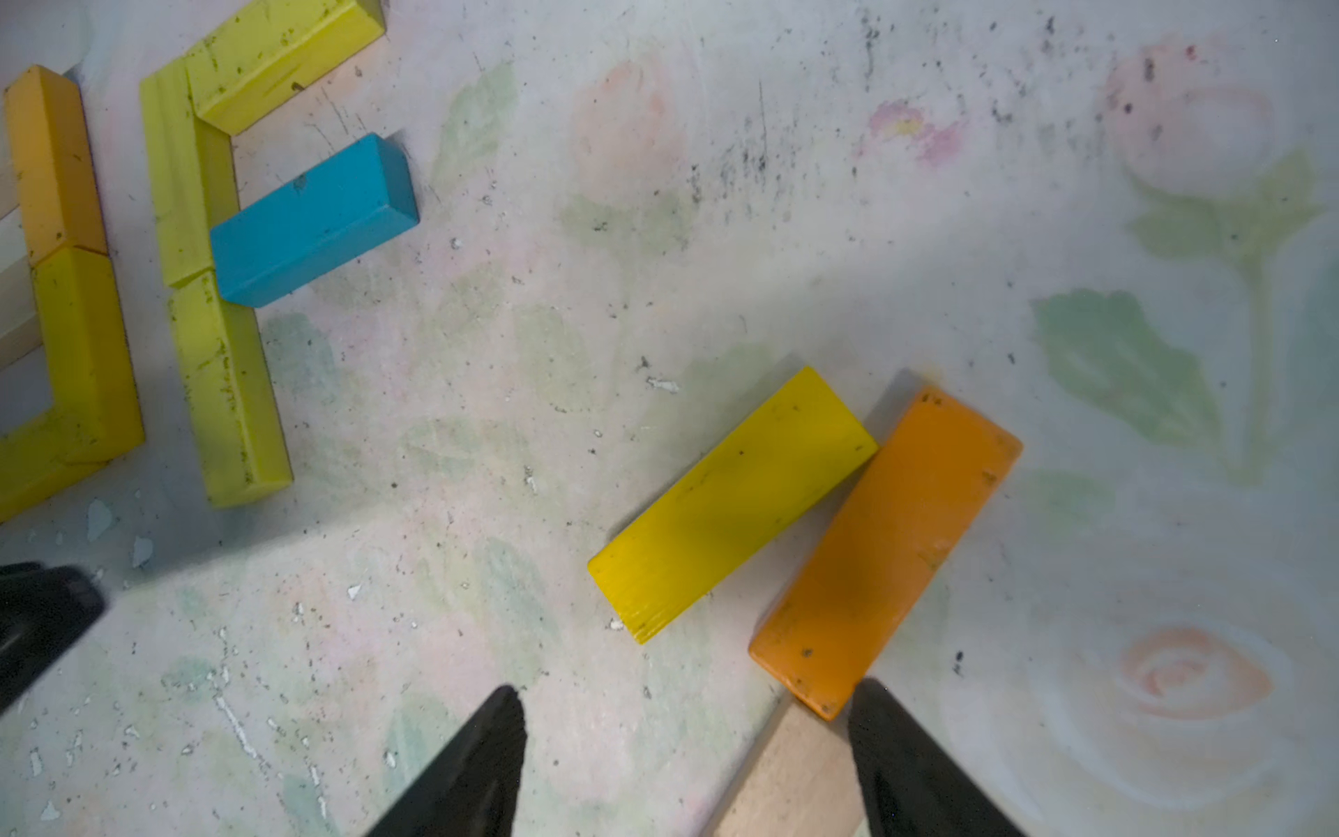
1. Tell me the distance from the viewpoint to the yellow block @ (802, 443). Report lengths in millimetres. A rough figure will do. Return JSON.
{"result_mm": 136}
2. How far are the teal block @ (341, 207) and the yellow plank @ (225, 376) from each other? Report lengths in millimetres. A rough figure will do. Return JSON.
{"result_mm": 85}
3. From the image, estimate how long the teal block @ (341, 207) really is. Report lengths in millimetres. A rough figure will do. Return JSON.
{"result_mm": 93}
